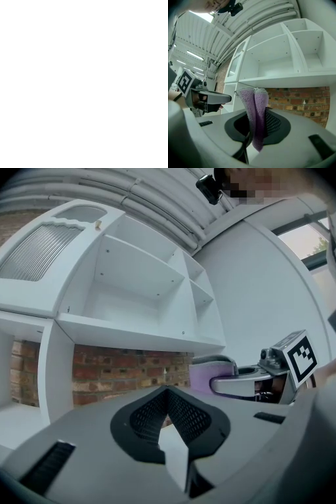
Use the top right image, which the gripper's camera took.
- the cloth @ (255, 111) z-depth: 8.3 centimetres
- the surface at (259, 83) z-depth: 34.9 centimetres
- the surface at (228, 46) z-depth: 153.3 centimetres
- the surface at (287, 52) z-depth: 33.4 centimetres
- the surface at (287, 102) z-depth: 37.5 centimetres
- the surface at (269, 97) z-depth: 50.3 centimetres
